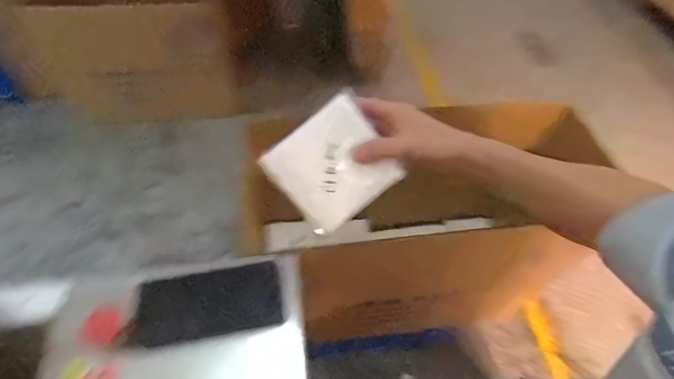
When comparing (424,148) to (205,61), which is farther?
(205,61)

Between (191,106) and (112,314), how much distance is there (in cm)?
130.5

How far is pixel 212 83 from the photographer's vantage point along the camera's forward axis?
149.8 cm

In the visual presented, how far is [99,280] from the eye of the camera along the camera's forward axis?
4.739 feet

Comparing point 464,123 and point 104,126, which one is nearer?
point 464,123

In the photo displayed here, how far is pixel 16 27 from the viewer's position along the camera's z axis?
1.240 metres

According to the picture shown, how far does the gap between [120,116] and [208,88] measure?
382 mm

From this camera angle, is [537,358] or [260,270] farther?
[537,358]

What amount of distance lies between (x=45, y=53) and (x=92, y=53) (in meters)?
0.143

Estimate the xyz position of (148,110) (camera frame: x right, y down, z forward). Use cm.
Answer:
(-78.3, -32.7, 153.4)

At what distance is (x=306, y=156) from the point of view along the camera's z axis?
16.15 inches

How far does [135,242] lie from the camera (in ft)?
4.882

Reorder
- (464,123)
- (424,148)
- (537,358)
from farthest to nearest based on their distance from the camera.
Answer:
(537,358)
(464,123)
(424,148)

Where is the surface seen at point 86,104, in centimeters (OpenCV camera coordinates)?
(-98.9, -33.5, 145.4)

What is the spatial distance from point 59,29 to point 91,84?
0.206 metres

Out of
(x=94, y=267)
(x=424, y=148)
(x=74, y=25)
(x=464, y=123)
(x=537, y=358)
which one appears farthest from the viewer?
(x=94, y=267)

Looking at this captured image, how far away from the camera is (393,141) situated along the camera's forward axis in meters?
0.412

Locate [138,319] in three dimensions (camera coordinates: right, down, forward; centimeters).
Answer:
(-21.6, 14.2, 40.2)

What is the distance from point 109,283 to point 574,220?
159.1 cm

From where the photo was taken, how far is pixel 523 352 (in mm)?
1127

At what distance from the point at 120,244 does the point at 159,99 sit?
60.6cm

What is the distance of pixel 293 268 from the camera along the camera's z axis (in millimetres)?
453

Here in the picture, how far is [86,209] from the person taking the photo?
4.741 feet
